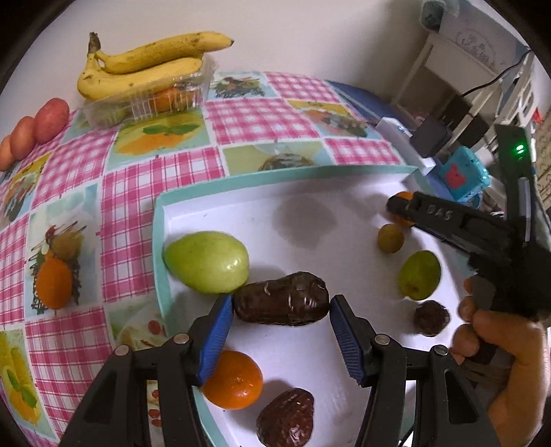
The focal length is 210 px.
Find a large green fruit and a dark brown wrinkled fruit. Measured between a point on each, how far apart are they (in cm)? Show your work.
Large green fruit: pixel (207, 261), depth ≈ 11.2 cm
Dark brown wrinkled fruit: pixel (281, 303), depth ≈ 10.6 cm
Gap across the image ≈ 4.6 cm
Depth gap = 11.2 − 10.6 = 0.6 cm
Total distance = √(gap across the image² + depth gap²) = √(4.6² + 0.6²) = 4.6 cm
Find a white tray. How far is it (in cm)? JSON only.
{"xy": [310, 203], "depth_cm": 18.8}
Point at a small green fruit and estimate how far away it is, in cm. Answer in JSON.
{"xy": [419, 274], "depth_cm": 14.6}
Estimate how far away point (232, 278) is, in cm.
11.6
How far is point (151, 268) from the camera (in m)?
0.14
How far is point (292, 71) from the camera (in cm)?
33.9
